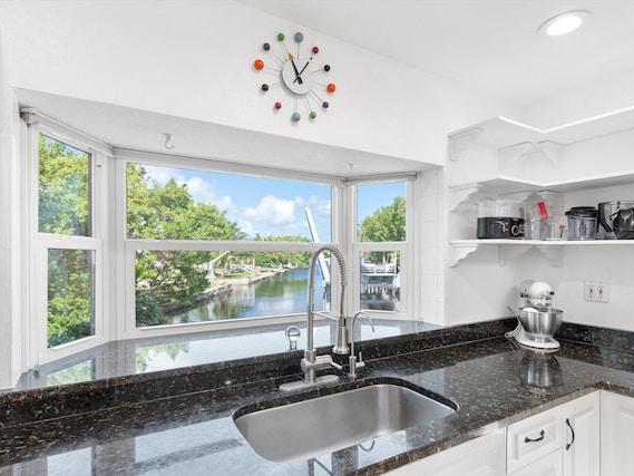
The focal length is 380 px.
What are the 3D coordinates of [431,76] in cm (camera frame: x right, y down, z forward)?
(61, -86, 200)

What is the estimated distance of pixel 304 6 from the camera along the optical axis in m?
1.46

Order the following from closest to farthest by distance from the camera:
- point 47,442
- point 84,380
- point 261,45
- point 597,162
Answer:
point 47,442 → point 84,380 → point 261,45 → point 597,162

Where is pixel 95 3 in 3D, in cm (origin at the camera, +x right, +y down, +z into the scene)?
(-70, -74, 122)

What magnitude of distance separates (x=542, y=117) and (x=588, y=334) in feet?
4.26

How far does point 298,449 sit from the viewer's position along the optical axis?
1422 millimetres

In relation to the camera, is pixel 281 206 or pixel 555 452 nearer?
pixel 555 452

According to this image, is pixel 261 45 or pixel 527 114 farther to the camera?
pixel 527 114

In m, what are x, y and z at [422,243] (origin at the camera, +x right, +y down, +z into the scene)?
(0.60, 0.03, 2.13)

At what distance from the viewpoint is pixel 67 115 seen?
135 cm

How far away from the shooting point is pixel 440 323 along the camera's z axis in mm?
2044

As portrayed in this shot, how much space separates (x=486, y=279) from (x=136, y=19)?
2.07 meters

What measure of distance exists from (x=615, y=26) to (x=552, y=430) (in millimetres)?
1637

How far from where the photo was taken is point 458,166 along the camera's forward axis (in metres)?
2.10

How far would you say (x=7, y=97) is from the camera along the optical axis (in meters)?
1.14

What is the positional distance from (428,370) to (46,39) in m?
1.82

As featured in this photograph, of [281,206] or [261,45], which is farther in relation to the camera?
[281,206]

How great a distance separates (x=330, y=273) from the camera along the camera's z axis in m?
2.33

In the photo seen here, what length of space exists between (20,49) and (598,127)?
95.4 inches

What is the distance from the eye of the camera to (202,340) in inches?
70.5

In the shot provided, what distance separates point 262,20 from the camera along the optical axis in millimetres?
1498

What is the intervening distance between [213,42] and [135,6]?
262 millimetres

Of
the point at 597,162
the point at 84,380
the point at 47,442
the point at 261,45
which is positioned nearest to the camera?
the point at 47,442
